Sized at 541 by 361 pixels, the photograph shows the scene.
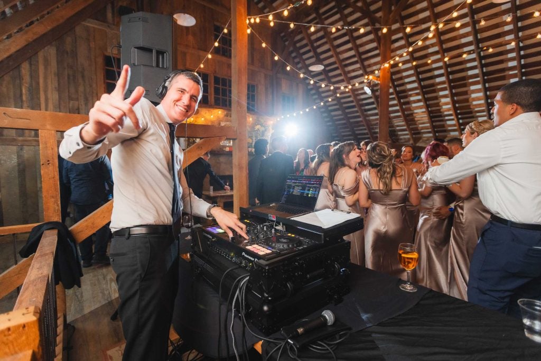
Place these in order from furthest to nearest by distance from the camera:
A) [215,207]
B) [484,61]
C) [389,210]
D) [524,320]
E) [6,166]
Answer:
[484,61] → [6,166] → [389,210] → [215,207] → [524,320]

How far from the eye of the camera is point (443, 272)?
2688 mm

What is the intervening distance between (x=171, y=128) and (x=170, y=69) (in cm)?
105

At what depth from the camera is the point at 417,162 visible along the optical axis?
205 inches

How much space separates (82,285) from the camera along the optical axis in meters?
3.05

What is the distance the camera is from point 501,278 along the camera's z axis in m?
1.57

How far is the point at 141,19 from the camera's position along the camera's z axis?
6.74 feet

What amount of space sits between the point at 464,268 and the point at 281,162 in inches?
93.4

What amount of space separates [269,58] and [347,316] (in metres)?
10.2

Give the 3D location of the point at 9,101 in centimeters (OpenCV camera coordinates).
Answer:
(-537, -162, 536)

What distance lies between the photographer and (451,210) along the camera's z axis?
2.84 m

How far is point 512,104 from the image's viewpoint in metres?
1.65

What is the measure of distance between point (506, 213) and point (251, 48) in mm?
9315

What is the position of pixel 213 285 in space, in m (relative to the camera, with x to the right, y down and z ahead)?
(-0.28, 0.51, 1.27)

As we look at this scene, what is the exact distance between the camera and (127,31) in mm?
2088

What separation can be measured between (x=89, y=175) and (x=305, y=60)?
9.19 m

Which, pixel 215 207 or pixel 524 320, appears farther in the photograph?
pixel 215 207

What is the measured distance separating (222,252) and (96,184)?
3.18 meters

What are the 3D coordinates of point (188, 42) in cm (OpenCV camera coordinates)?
(-243, -412, 777)

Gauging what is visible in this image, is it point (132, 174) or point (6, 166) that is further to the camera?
point (6, 166)

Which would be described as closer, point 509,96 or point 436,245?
point 509,96

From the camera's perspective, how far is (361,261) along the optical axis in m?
2.87

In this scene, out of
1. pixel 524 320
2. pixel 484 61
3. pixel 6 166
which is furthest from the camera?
pixel 484 61
